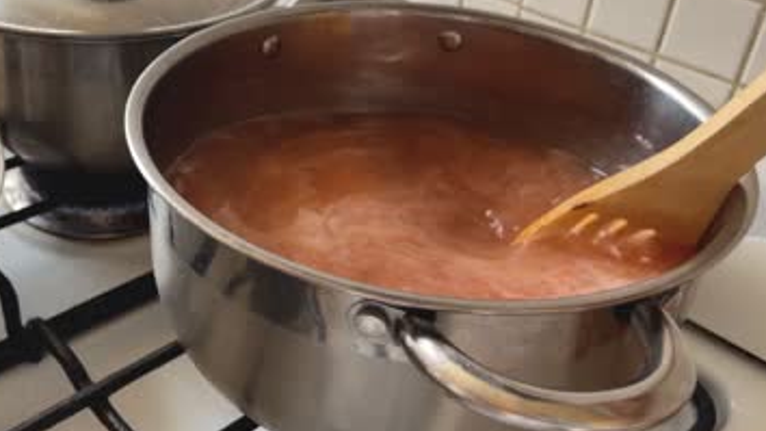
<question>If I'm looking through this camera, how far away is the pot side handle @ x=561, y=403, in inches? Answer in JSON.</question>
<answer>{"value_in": 19.5}</answer>
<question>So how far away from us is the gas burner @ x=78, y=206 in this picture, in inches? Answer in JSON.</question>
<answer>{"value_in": 30.4}</answer>
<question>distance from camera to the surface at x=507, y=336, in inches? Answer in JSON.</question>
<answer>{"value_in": 20.5}</answer>
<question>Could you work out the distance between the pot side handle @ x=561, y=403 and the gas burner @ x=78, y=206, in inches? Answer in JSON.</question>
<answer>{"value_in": 14.0}</answer>
